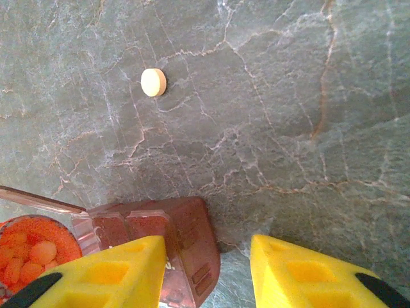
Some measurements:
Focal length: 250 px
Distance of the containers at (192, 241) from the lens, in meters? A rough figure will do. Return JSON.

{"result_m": 0.10}

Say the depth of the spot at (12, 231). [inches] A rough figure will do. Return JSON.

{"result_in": 4}

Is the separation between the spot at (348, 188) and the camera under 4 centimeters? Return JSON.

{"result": false}

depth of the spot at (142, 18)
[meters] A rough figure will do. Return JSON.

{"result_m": 0.10}

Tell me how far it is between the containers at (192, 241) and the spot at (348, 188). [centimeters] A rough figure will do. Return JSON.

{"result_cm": 6}

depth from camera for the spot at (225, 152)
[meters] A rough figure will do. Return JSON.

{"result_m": 0.09}

